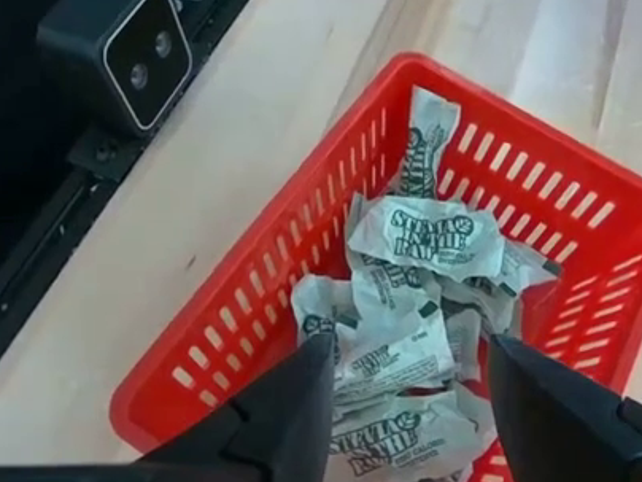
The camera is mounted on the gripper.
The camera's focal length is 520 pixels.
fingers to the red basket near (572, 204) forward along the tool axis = 9.1 centimetres
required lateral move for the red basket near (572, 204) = right
